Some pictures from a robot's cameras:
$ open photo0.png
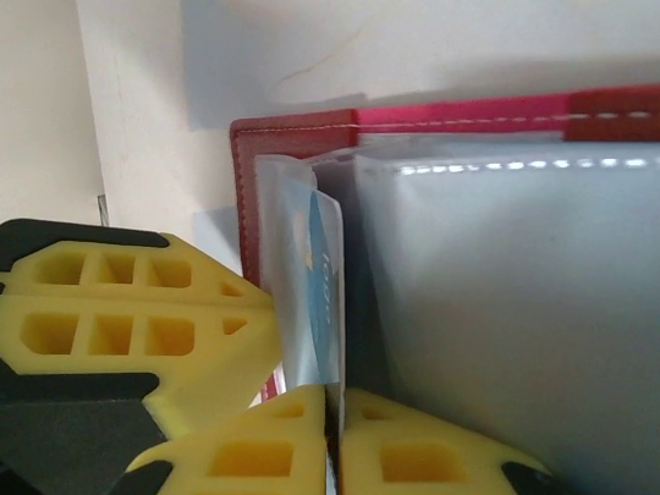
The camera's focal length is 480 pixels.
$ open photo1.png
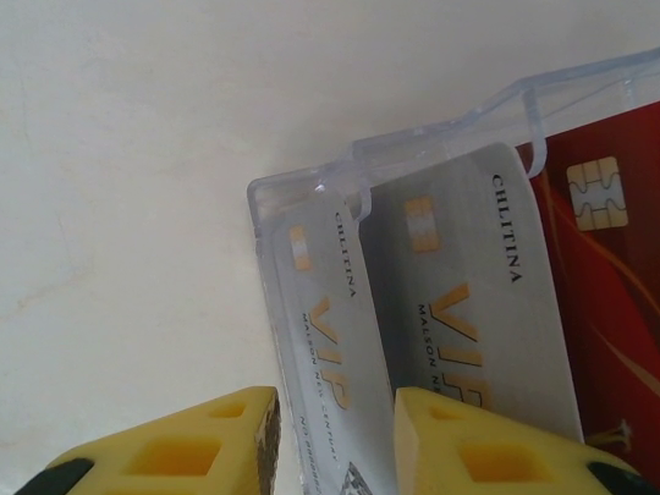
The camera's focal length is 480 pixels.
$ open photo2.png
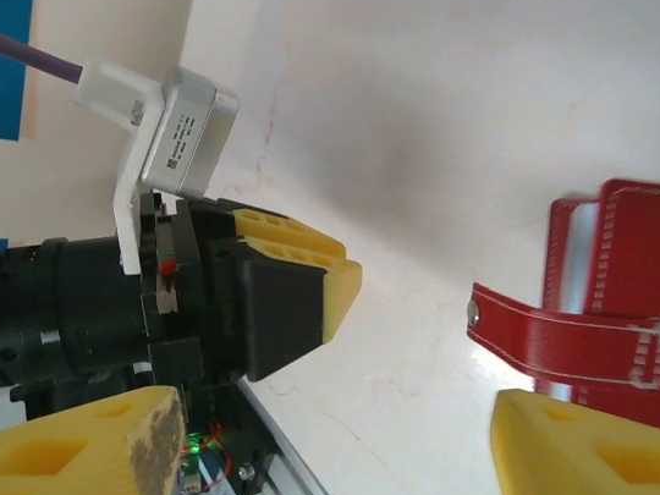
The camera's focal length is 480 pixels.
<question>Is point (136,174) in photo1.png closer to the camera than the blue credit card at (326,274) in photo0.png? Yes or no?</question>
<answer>No</answer>
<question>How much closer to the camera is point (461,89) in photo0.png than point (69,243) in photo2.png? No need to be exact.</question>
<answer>132 mm</answer>
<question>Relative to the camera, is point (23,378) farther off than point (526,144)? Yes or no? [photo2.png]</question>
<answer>No</answer>
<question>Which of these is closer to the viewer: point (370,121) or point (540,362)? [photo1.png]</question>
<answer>Point (540,362)</answer>
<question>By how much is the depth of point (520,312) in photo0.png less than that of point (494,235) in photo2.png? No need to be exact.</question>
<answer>177 mm</answer>
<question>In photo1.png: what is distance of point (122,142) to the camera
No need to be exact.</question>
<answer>~142 mm</answer>
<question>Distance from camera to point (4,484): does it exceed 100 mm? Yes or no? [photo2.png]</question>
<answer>No</answer>
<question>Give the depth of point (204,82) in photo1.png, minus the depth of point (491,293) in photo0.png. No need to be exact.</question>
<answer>78 mm</answer>
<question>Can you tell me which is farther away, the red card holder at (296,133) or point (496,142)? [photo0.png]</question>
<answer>The red card holder at (296,133)</answer>
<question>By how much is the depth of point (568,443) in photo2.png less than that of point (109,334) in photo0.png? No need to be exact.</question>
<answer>38 mm</answer>
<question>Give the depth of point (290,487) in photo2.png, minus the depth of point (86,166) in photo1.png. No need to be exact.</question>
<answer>218 mm</answer>
